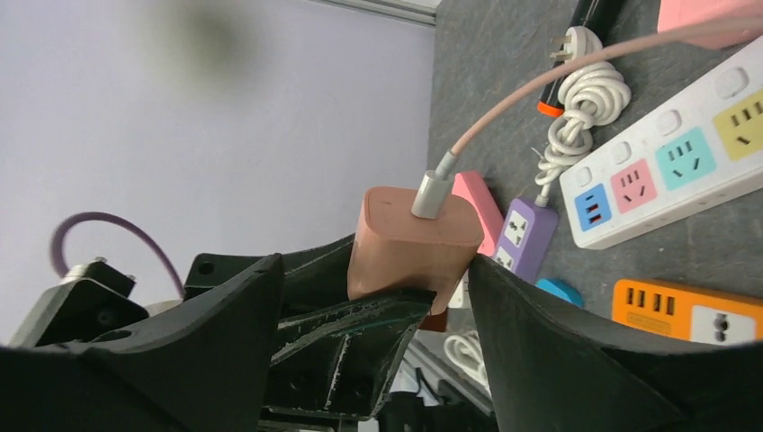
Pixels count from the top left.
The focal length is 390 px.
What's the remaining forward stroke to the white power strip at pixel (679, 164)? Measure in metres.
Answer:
0.118 metres
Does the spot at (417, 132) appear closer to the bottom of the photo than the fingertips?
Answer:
no
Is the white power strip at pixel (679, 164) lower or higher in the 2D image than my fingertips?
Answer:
higher
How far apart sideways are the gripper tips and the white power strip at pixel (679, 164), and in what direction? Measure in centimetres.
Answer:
right: 21.1 centimetres
